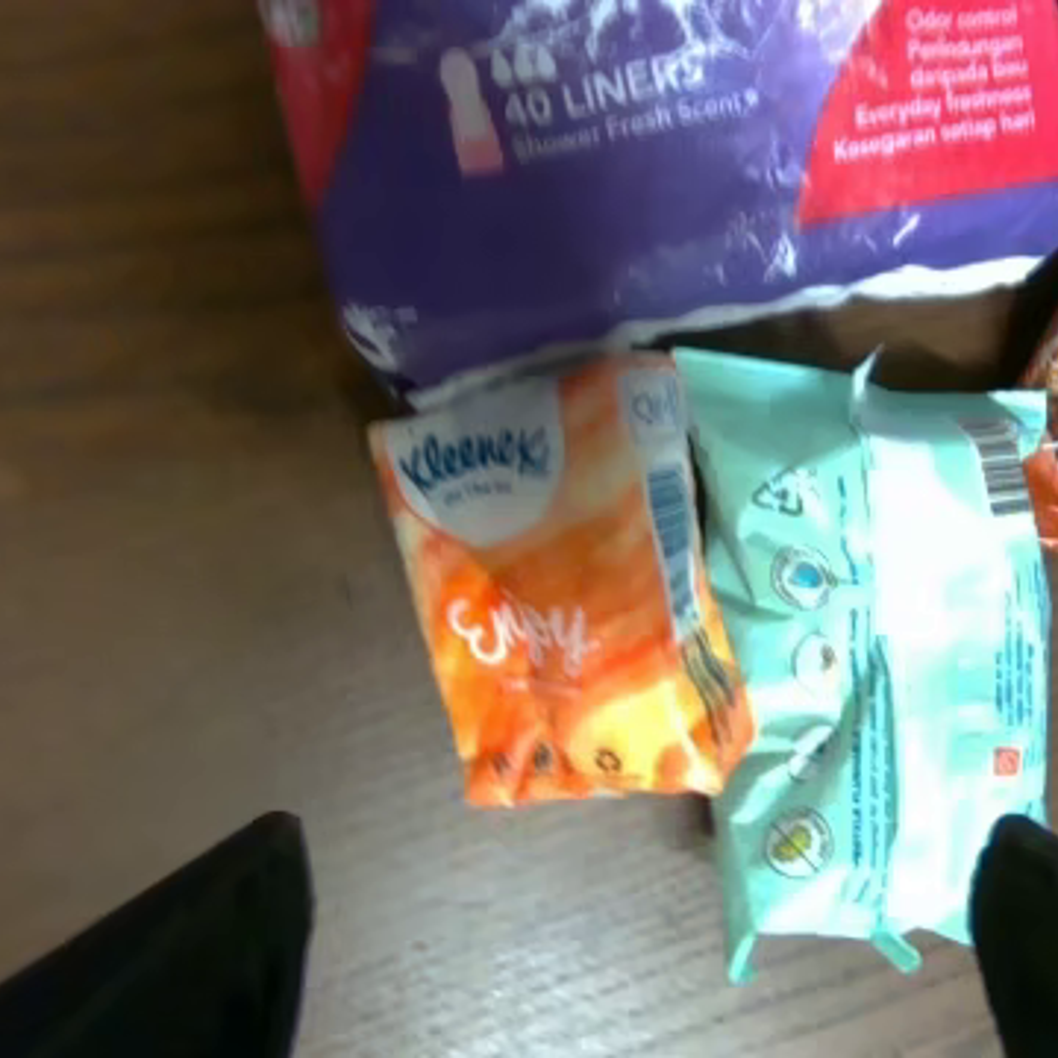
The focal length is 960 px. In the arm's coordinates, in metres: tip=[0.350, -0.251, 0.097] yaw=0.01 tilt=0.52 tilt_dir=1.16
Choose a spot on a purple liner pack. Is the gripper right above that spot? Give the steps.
Purple liner pack: at (606, 171)
Spot straight below the gripper: (538, 731)
Gap right in the image ~ 0.006 m
Gap up in the image ~ 0.088 m
Image right, in the arm's axes = (cos(yaw), sin(yaw)) = (cos(0.01), sin(0.01)) = (1.000, 0.010)
Image up, in the arm's axes = (-sin(yaw), cos(yaw)) = (-0.010, 1.000)
Move = gap right * image right + gap up * image up = 0.006 * (1.000, 0.010) + 0.088 * (-0.010, 1.000) = (0.005, 0.088) m
Target = tip + move = (0.350, -0.251) + (0.005, 0.088) = (0.355, -0.163) m
Distance to move = sqrt(0.005**2 + 0.088**2) = 0.088 m
Lined up (within 0.02 m)? 0.088 >= 0.02, so no
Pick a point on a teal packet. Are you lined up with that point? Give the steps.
Teal packet: at (874, 545)
Spot straight below the gripper: (538, 731)
Gap right in the image ~ 0.060 m
Gap up in the image ~ 0.033 m
Image right, in the arm's axes = (cos(yaw), sin(yaw)) = (cos(0.01), sin(0.01)) = (1.000, 0.010)
Image up, in the arm's axes = (-sin(yaw), cos(yaw)) = (-0.010, 1.000)
Move = gap right * image right + gap up * image up = 0.060 * (1.000, 0.010) + 0.033 * (-0.010, 1.000) = (0.060, 0.034) m
Target = tip + move = (0.350, -0.251) + (0.060, 0.034) = (0.410, -0.217) m
Distance to move = sqrt(0.060**2 + 0.034**2) = 0.069 m
Lined up (within 0.02 m)? 0.069 >= 0.02, so no
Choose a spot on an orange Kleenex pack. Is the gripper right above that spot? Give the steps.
Orange Kleenex pack: at (533, 474)
Spot straight below the gripper: (538, 731)
Gap right in the image ~ -0.003 m
Gap up in the image ~ 0.044 m
Image right, in the arm's axes = (cos(yaw), sin(yaw)) = (cos(0.01), sin(0.01)) = (1.000, 0.010)
Image up, in the arm's axes = (-sin(yaw), cos(yaw)) = (-0.010, 1.000)
Move = gap right * image right + gap up * image up = -0.003 * (1.000, 0.010) + 0.044 * (-0.010, 1.000) = (-0.003, 0.044) m
Target = tip + move = (0.350, -0.251) + (-0.003, 0.044) = (0.347, -0.207) m
Distance to move = sqrt((-0.003)**2 + 0.044**2) = 0.044 m
Lined up (within 0.02 m)? 0.044 >= 0.02, so no
